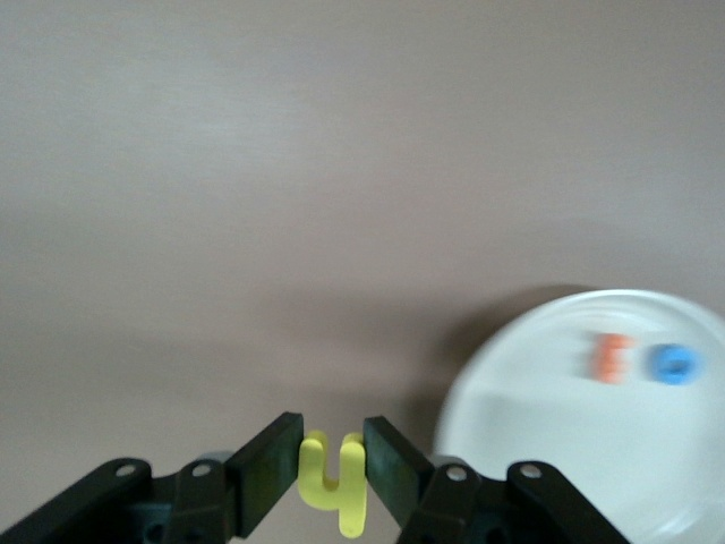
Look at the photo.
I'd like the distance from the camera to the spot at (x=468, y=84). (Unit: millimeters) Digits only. 253
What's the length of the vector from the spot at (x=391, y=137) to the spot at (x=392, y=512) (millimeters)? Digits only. 209
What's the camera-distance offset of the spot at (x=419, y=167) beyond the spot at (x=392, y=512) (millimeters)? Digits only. 166
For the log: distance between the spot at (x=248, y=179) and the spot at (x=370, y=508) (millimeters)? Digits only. 215
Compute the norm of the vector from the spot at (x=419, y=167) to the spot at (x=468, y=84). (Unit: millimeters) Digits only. 55
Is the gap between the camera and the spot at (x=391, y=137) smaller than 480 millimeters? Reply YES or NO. YES
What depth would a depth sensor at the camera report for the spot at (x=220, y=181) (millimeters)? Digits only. 256
